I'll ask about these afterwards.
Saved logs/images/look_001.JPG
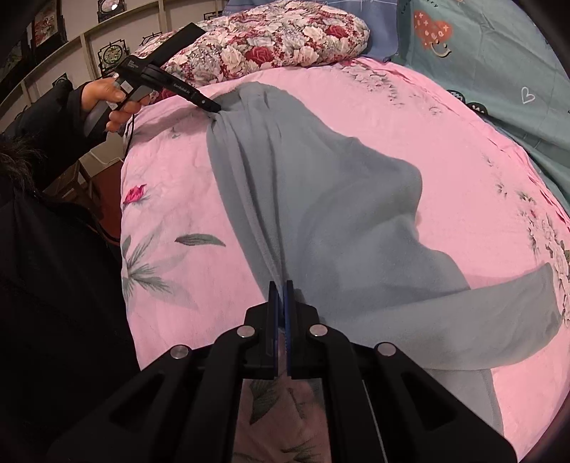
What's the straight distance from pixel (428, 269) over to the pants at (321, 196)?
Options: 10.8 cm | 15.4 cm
10.8 cm

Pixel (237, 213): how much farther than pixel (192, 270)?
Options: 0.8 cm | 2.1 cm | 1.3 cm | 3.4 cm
3.4 cm

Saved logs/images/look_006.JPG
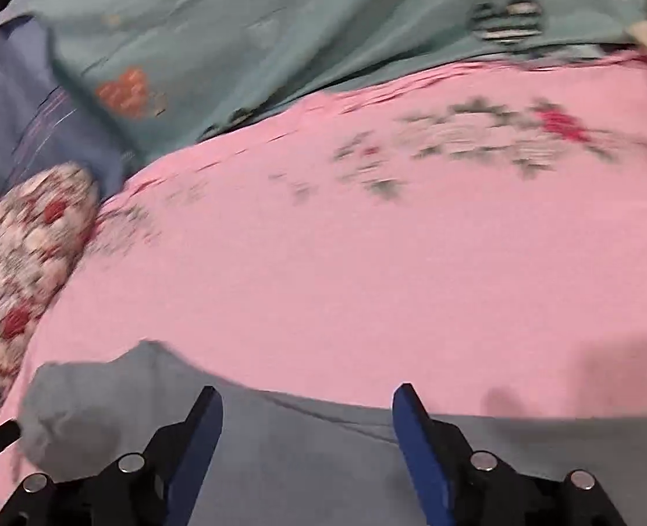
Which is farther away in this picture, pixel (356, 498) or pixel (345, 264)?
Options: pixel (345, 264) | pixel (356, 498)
pixel (345, 264)

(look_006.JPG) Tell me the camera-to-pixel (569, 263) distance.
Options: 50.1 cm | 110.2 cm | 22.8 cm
22.8 cm

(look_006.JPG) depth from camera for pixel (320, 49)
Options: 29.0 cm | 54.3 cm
54.3 cm

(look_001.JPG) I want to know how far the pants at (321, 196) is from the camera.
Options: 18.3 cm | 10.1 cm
18.3 cm

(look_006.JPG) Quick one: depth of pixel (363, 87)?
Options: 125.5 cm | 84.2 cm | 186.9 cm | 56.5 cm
56.5 cm

